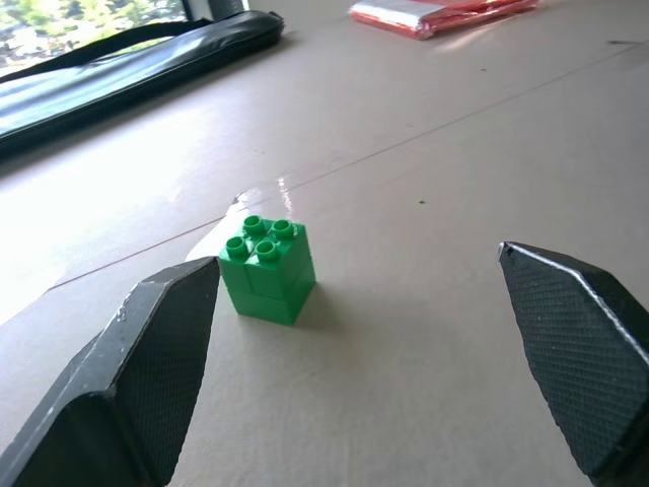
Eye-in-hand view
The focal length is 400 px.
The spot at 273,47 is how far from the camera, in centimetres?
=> 59.1 centimetres
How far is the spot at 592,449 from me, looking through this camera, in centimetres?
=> 6.6 centimetres
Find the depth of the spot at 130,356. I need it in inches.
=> 2.4 inches
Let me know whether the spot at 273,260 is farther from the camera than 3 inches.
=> Yes
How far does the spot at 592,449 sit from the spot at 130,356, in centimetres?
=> 7.7 centimetres
